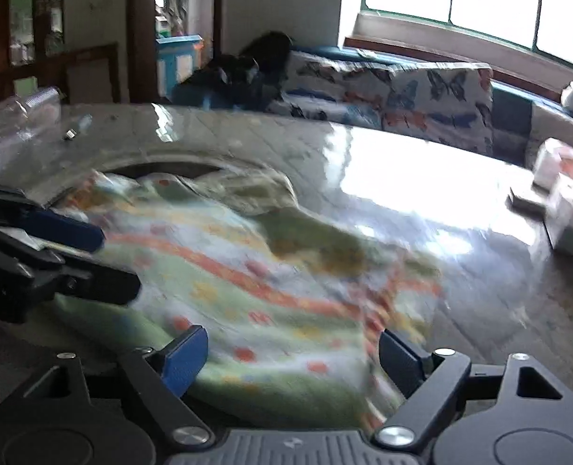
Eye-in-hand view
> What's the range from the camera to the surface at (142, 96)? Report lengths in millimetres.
Estimated at 2537 millimetres.
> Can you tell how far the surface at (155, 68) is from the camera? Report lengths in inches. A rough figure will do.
It's roughly 100 inches from the lens.
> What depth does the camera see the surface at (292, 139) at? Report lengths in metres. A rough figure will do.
That's 0.47 metres.
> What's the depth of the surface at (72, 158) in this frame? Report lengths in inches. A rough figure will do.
That's 16 inches.
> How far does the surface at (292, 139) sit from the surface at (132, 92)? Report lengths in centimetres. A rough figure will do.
It's about 259 centimetres.
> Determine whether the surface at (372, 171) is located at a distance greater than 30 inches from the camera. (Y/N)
N
